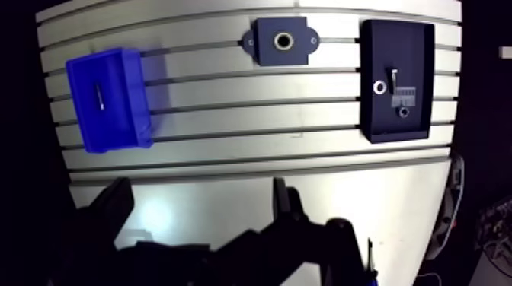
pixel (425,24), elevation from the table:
2.2 centimetres.
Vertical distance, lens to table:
46.6 centimetres.
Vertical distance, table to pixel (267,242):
38.5 centimetres.
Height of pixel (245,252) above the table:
39.1 centimetres.
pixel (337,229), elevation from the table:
37.3 centimetres.
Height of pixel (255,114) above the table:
0.0 centimetres.
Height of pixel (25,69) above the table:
3.4 centimetres.
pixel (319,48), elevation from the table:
0.0 centimetres.
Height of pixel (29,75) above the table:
2.6 centimetres.
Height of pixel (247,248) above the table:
38.9 centimetres.
